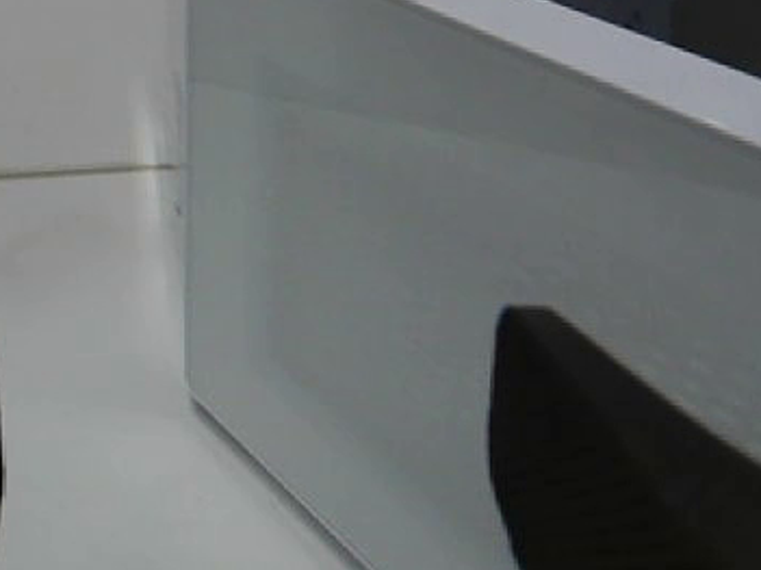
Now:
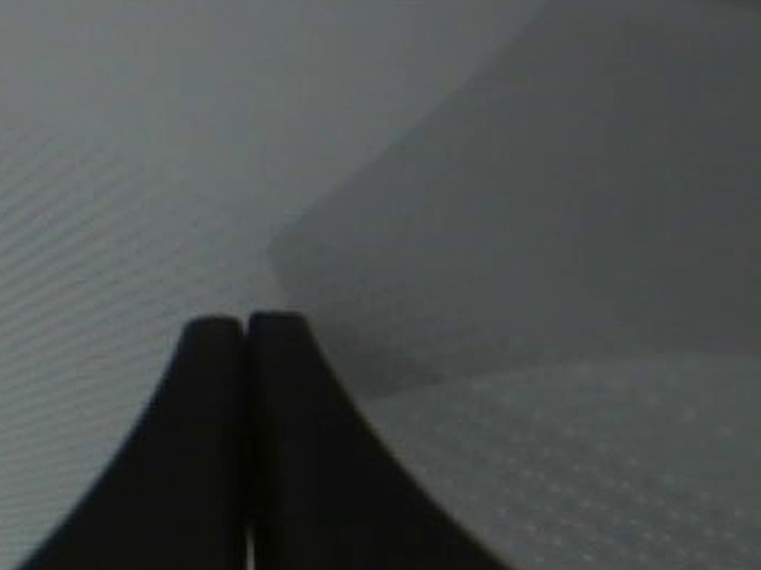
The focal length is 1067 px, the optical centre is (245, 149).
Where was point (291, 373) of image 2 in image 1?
on the gripper
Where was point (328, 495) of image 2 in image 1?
on the gripper
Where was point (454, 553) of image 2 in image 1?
on the gripper
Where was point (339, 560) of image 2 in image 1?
on the gripper
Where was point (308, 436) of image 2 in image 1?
on the gripper
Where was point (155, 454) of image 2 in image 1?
on the gripper
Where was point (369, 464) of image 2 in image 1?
on the gripper
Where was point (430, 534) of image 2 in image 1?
on the gripper
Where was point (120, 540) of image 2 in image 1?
on the gripper
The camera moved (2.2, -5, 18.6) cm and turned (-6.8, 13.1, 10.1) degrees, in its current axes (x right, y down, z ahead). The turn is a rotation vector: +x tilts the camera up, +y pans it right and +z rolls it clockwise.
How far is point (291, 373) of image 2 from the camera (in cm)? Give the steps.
In image 1: it moves with the camera, so can't triangulate
Depth by eye ≈ 10.1 cm
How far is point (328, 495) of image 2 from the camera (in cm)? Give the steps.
In image 1: it moves with the camera, so can't triangulate
Depth by eye ≈ 8.2 cm
